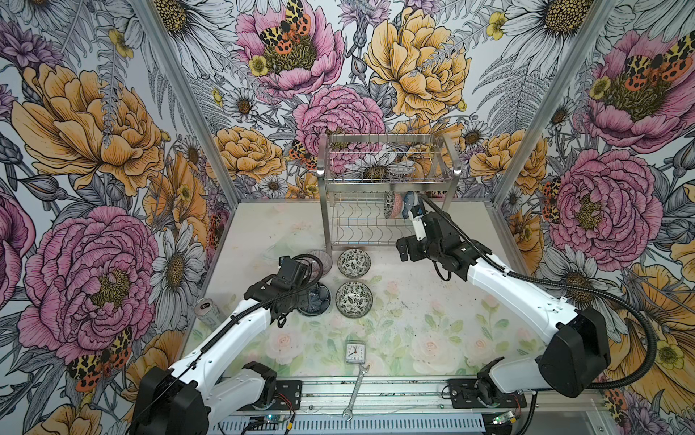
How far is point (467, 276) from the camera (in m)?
0.577
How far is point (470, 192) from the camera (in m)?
1.266
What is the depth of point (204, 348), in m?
0.456
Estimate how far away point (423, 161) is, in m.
1.118
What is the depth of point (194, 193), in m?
0.954
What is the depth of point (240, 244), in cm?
106.6
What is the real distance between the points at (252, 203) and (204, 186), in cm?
24.0
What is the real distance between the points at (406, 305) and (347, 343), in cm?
23.3
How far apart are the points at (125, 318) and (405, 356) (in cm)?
74.3
